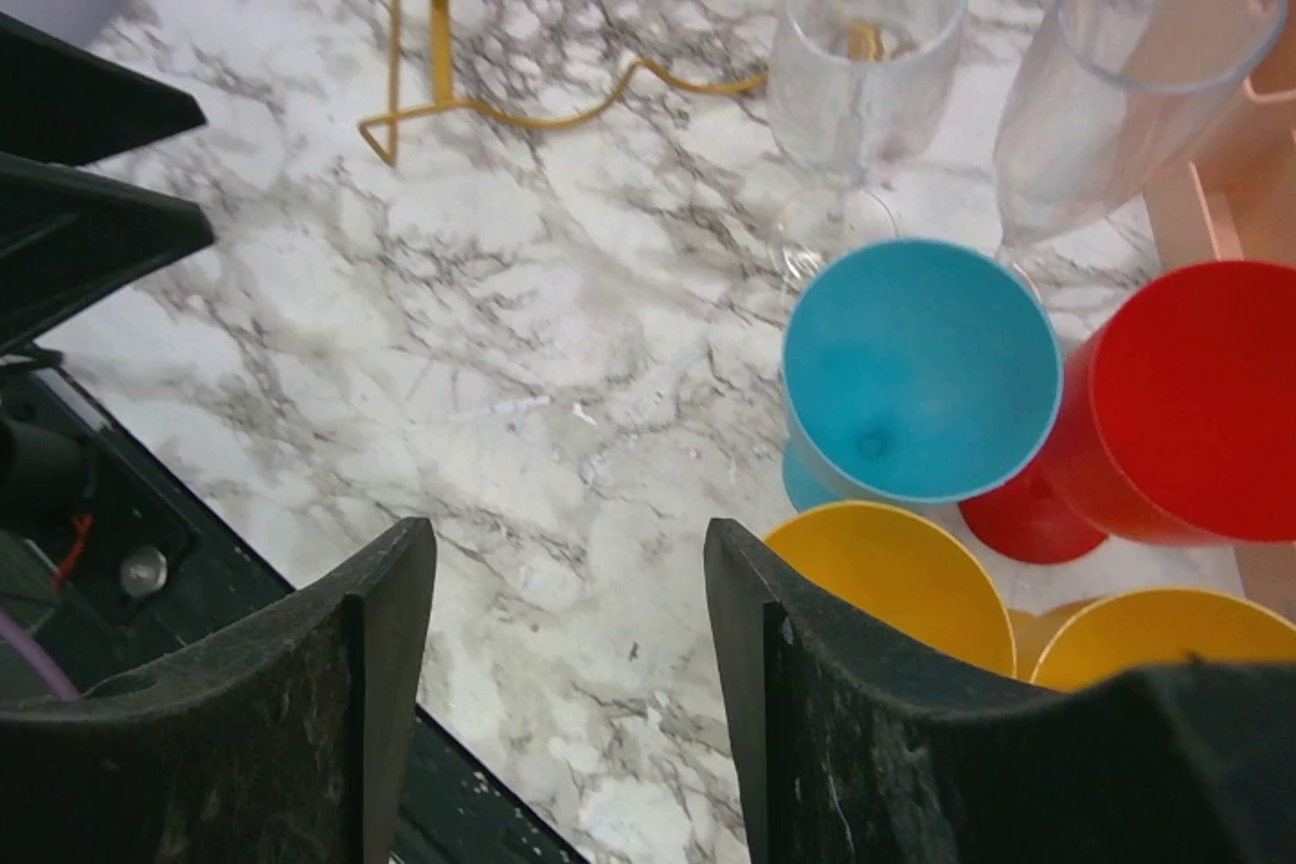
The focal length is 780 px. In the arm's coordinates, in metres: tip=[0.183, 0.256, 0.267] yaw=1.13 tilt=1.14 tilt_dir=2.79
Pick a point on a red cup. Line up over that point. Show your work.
Red cup: pixel (1203, 449)
Going straight down, the gripper lands at: (685, 602)
Error right in the picture ~ 0.165 m
Error up in the picture ~ 0.034 m
Picture right, in the arm's axes = (cos(yaw), sin(yaw)) = (cos(1.13), sin(1.13)) = (0.427, 0.904)
Picture up, in the arm's axes = (-sin(yaw), cos(yaw)) = (-0.904, 0.427)
Move = error right * picture right + error up * picture up = 0.165 * (0.427, 0.904) + 0.034 * (-0.904, 0.427) = (0.040, 0.164) m
New position = tip + move = (0.183, 0.256) + (0.040, 0.164) = (0.223, 0.420) m
Distance to move = sqrt(0.040**2 + 0.164**2) = 0.169 m
Lined up before the move (within 0.02 m)? 0.169 >= 0.02, so no
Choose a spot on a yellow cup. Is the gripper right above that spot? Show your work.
Yellow cup: pixel (868, 549)
Going straight down, the gripper lands at: (685, 602)
Error right in the picture ~ 0.070 m
Error up in the picture ~ 0.008 m
Picture right, in the arm's axes = (cos(yaw), sin(yaw)) = (cos(1.13), sin(1.13)) = (0.427, 0.904)
Picture up, in the arm's axes = (-sin(yaw), cos(yaw)) = (-0.904, 0.427)
Move = error right * picture right + error up * picture up = 0.070 * (0.427, 0.904) + 0.008 * (-0.904, 0.427) = (0.023, 0.067) m
New position = tip + move = (0.183, 0.256) + (0.023, 0.067) = (0.206, 0.323) m
Distance to move = sqrt(0.023**2 + 0.067**2) = 0.071 m
Lined up (within 0.02 m)? 0.071 >= 0.02, so no
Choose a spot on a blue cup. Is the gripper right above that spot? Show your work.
Blue cup: pixel (922, 359)
Going straight down, the gripper lands at: (685, 602)
Error right in the picture ~ 0.103 m
Error up in the picture ~ 0.085 m
Picture right, in the arm's axes = (cos(yaw), sin(yaw)) = (cos(1.13), sin(1.13)) = (0.427, 0.904)
Picture up, in the arm's axes = (-sin(yaw), cos(yaw)) = (-0.904, 0.427)
Move = error right * picture right + error up * picture up = 0.103 * (0.427, 0.904) + 0.085 * (-0.904, 0.427) = (-0.033, 0.129) m
New position = tip + move = (0.183, 0.256) + (-0.033, 0.129) = (0.150, 0.385) m
Distance to move = sqrt((-0.033)**2 + 0.129**2) = 0.133 m
Lined up (within 0.02 m)? 0.133 >= 0.02, so no
